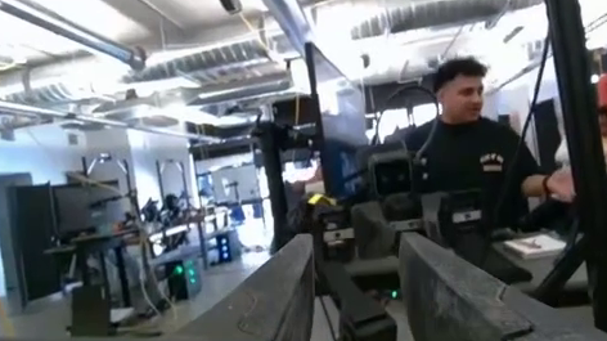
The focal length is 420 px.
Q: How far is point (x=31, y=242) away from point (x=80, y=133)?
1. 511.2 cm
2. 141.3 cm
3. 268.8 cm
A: 2
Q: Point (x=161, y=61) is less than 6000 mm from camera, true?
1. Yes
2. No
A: 1
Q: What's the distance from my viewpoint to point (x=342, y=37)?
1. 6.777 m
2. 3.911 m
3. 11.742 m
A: 2
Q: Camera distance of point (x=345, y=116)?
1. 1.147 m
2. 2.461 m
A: 1
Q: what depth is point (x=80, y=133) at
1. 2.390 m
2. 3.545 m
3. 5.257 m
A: 3
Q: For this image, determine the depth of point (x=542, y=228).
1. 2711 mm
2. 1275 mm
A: 2
